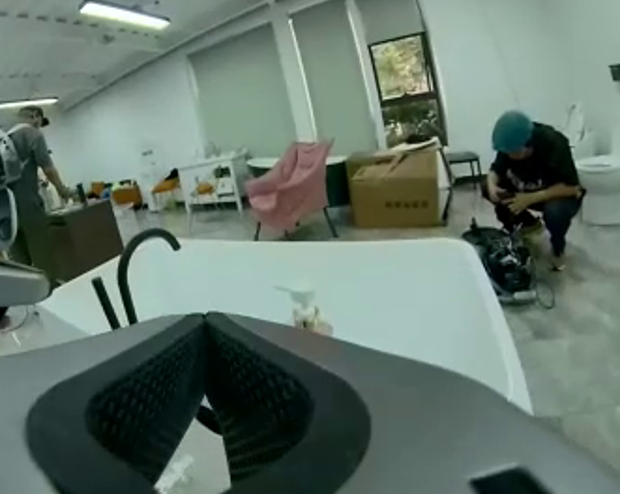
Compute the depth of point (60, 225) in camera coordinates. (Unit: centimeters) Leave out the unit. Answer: 162.4
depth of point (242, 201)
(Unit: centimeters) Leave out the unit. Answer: 395.8
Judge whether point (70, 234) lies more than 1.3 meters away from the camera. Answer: Yes
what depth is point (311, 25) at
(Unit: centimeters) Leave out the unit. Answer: 314.1
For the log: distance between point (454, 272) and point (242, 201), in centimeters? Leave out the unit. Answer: 345.1
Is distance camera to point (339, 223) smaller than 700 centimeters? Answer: Yes
